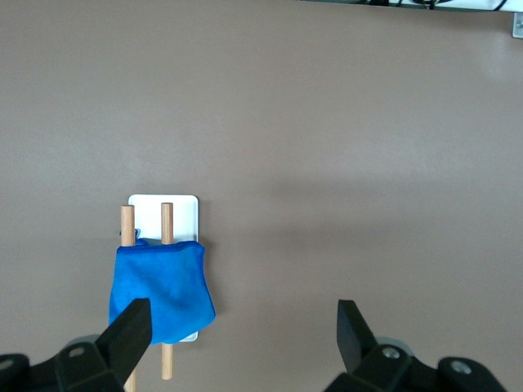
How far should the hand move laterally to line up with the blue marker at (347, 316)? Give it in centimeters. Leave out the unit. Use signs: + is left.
Blue marker not visible
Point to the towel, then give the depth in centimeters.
(159, 286), 40.2 cm
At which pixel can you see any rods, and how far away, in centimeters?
(167, 216), 41.5 cm
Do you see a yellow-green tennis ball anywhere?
No
